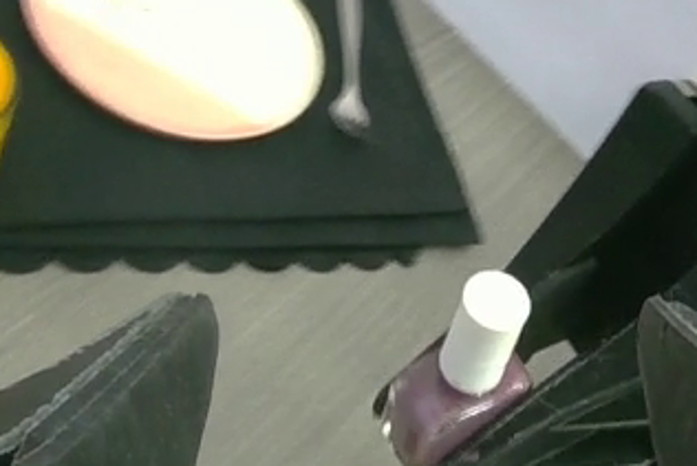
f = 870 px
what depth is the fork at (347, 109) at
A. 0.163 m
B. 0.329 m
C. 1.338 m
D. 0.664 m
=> D
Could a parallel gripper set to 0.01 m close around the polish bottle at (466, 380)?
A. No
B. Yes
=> A
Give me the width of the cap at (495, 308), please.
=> 0.015 m
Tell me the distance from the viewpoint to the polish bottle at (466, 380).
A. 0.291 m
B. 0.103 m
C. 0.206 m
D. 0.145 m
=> C
